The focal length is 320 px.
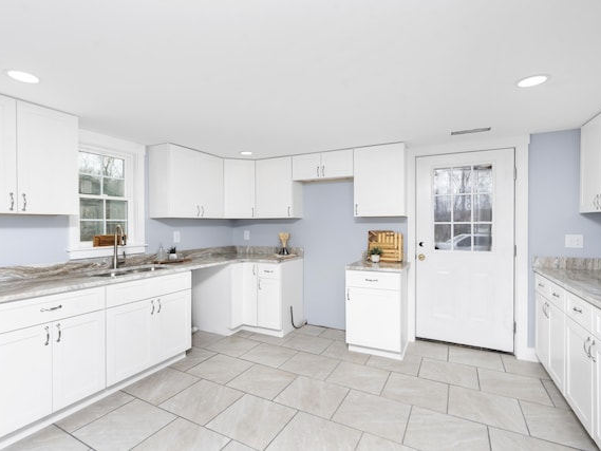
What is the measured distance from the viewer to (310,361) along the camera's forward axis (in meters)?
3.01

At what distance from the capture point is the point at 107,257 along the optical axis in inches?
115

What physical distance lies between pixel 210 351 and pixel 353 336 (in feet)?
4.81

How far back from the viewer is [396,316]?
9.93 feet

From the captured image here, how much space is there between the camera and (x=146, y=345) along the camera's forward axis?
8.59ft

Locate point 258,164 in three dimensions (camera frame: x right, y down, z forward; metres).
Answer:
(-0.55, -0.79, 4.06)

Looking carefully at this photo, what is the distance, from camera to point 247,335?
3.70 metres

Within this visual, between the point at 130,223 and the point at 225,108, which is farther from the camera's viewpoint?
the point at 130,223

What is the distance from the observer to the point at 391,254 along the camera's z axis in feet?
11.5

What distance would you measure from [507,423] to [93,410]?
279 centimetres

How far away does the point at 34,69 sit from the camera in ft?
5.55

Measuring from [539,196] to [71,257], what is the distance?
424cm

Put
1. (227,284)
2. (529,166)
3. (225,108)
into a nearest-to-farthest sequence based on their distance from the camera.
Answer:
(225,108) → (529,166) → (227,284)

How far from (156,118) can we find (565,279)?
3.29 metres

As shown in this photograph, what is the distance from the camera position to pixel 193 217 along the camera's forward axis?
11.7 feet

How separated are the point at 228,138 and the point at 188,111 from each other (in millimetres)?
753

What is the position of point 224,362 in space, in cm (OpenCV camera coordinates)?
(-72, 129, 296)

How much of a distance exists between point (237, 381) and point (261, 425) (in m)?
0.62

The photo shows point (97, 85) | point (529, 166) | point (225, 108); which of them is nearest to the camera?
point (97, 85)

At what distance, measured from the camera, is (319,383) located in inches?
102

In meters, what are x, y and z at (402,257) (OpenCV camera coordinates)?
(1.12, 0.35, 3.52)

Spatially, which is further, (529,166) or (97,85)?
(529,166)
